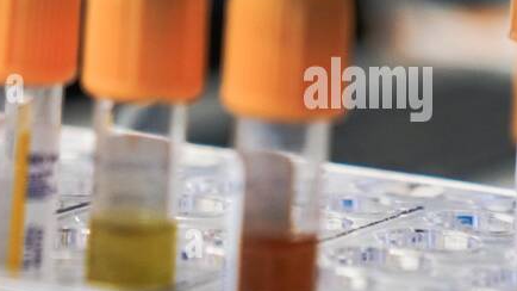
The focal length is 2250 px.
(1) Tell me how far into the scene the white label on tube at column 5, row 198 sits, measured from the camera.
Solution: 32.3 centimeters
